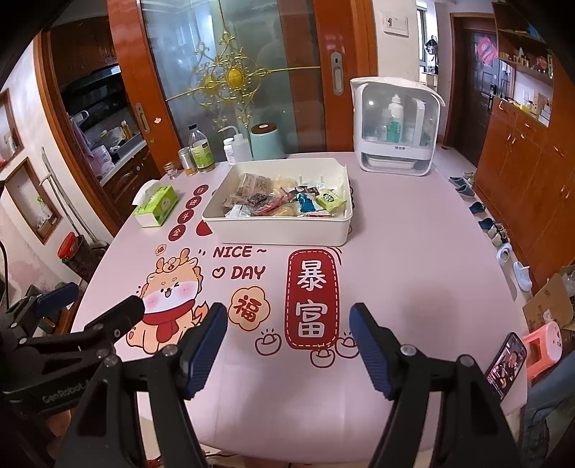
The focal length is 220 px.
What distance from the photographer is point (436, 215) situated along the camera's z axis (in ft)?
1.580

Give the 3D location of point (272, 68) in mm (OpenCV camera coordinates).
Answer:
(-54, -610, 563)

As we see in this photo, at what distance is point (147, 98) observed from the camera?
1.971 ft

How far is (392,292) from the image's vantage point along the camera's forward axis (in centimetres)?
37.0

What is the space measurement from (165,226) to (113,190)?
1.125 m

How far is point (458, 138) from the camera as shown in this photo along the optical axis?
208.2 cm

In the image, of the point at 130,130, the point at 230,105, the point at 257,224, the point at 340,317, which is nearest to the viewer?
the point at 340,317

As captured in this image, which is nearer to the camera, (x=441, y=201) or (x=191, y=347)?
(x=191, y=347)

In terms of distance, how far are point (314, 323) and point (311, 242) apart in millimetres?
170

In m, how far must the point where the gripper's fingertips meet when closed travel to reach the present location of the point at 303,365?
0.234

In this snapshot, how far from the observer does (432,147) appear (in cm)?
50.7

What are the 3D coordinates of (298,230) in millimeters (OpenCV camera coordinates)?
(20, -33, 428)

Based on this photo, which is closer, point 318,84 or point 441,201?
point 441,201

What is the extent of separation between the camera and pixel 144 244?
552 mm

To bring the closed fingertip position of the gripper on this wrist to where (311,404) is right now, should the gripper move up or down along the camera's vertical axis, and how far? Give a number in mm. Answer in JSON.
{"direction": "down", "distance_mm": 196}

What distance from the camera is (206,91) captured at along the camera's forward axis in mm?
627

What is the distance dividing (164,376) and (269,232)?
0.389 metres

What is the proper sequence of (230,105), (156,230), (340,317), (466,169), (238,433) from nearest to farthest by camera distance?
(238,433), (340,317), (156,230), (230,105), (466,169)

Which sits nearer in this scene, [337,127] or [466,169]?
[337,127]

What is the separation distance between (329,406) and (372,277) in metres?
0.247

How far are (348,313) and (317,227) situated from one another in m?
0.168

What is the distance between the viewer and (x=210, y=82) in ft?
1.965

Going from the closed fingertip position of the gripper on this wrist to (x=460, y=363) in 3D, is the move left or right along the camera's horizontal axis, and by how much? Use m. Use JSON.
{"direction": "right", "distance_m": 0.075}

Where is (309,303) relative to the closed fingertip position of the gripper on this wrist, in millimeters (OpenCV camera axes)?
(38, 63, 252)

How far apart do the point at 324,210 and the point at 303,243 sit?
0.089m

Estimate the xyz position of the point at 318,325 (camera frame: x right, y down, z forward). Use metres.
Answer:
(0.051, 0.131, 0.351)

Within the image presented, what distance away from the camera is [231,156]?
0.743 metres
